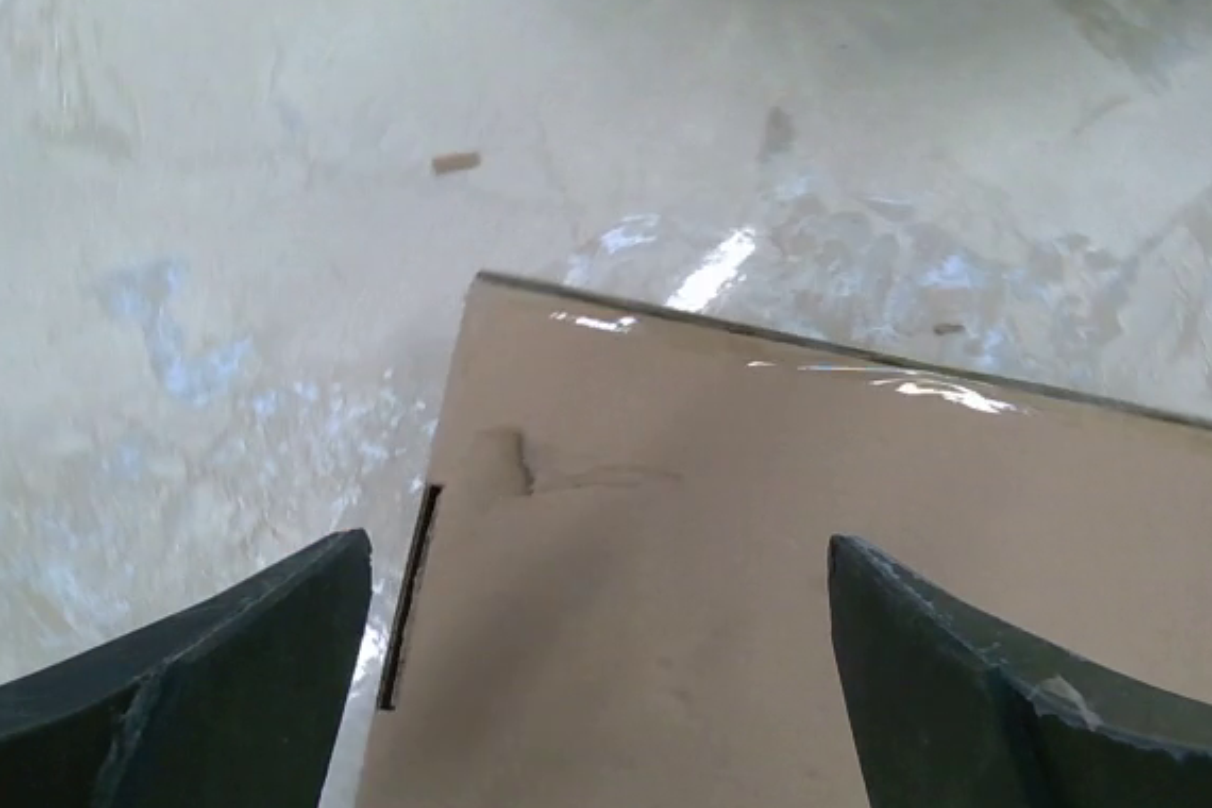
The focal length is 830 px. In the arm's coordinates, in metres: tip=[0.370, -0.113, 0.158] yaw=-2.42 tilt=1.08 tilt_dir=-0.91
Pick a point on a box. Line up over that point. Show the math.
Box: pixel (611, 728)
Spot straight below the gripper: (575, 574)
Gap right in the picture ≈ 0.010 m
Gap up in the picture ≈ -0.041 m
Picture right, in the arm's axes = (cos(yaw), sin(yaw)) = (cos(-2.42), sin(-2.42)) = (-0.751, -0.661)
Picture up, in the arm's axes = (-sin(yaw), cos(yaw)) = (0.661, -0.751)
Move = gap right × picture right + gap up × picture up = 0.010 × (-0.751, -0.661) + (-0.041) × (0.661, -0.751) = (-0.035, 0.024) m
Target = tip + move = (0.370, -0.113) + (-0.035, 0.024) = (0.335, -0.089) m
Length of the move = √((-0.035)² + 0.024²) = 0.042 m
Lined up already (within 0.02 m)? 0.042 ≥ 0.02, so no
